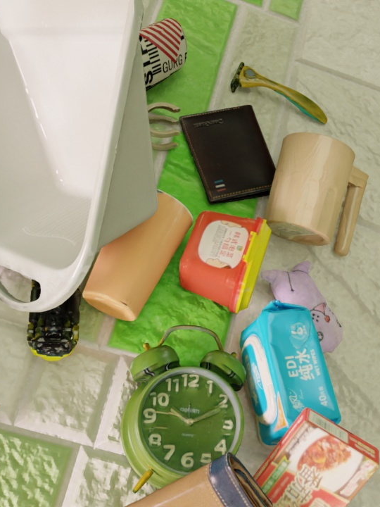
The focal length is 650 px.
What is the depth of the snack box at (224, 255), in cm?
67.6
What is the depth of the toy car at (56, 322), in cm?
63.2
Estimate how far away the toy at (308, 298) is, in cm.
69.9
